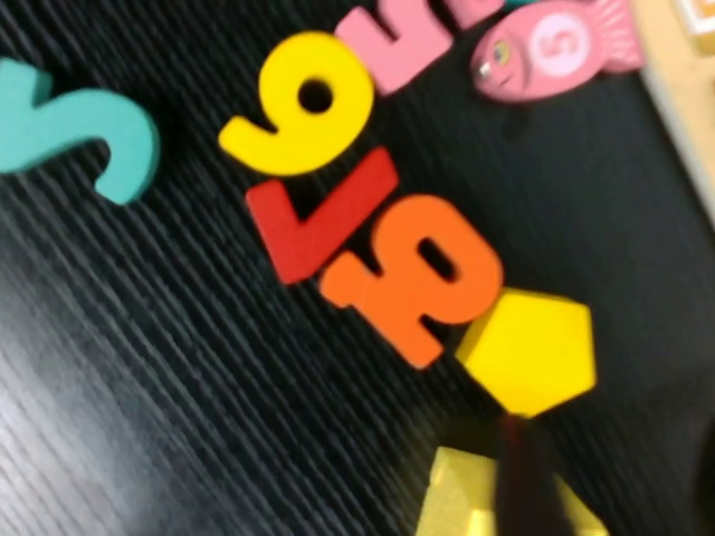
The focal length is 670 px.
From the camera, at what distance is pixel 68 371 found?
0.18 metres

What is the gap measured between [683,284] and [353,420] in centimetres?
11.0

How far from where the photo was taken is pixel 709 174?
0.21 meters

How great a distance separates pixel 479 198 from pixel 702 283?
0.255ft

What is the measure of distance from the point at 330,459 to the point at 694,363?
12.0 centimetres

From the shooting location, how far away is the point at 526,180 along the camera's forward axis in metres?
0.20

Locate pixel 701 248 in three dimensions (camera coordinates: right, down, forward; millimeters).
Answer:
(108, -8, 209)

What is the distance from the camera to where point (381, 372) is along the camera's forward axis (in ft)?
0.63

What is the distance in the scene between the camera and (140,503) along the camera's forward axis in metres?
0.19

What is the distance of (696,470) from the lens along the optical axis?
224 mm

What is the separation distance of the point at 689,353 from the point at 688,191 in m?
0.05

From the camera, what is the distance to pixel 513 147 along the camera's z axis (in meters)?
0.20

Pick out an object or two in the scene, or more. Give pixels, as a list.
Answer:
- pink fish [555,47]

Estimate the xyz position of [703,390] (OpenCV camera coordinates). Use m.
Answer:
(0.114, 0.037, 0.219)

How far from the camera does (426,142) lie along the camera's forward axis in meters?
0.19
